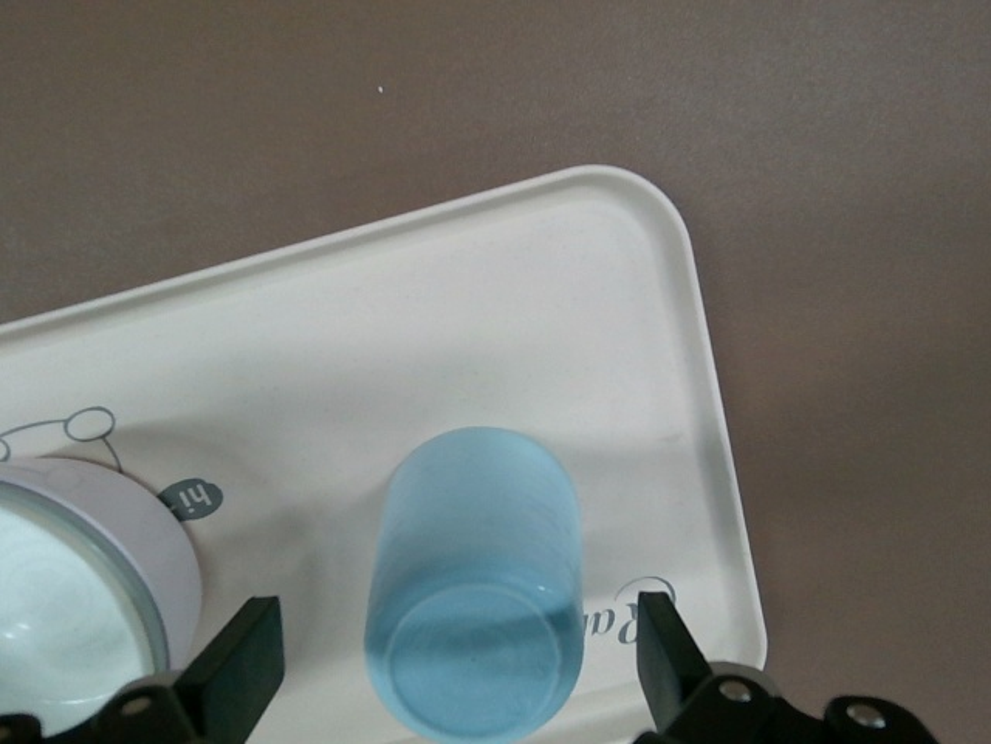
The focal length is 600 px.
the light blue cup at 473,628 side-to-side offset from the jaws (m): 0.004 to the right
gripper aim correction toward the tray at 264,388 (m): 0.076 to the left, 0.054 up
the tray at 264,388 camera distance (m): 0.218
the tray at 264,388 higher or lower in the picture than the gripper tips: higher
